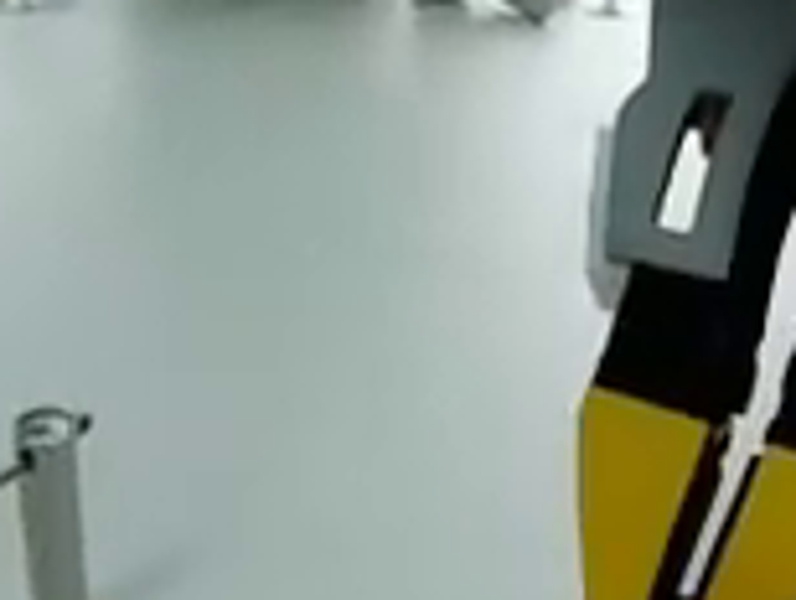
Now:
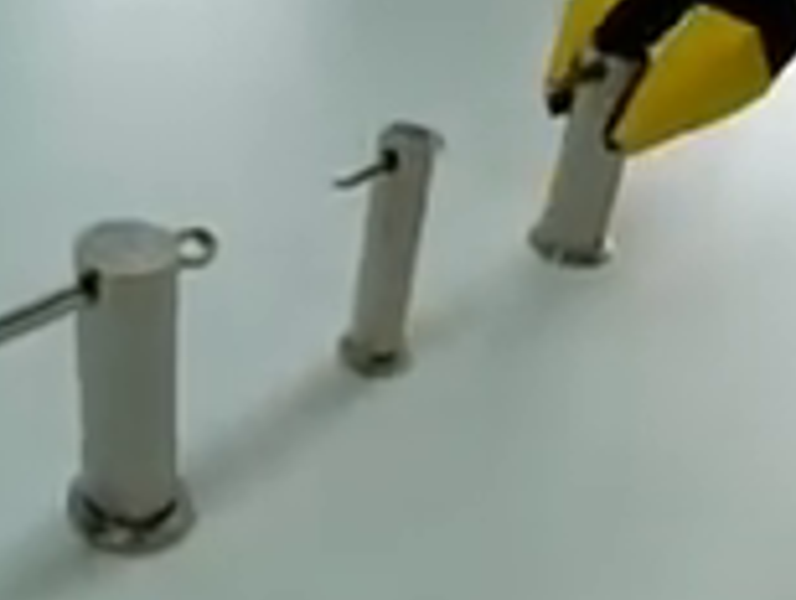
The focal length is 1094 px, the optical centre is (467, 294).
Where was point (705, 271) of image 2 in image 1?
[437, 464]
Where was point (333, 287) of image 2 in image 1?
[29, 542]
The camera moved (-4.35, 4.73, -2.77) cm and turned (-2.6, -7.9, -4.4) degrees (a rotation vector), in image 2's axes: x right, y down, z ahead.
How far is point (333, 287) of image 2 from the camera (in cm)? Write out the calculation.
Same point in image 1: (29, 542)
Lens distortion: too large to triangulate
Depth ≈ 31.0 cm
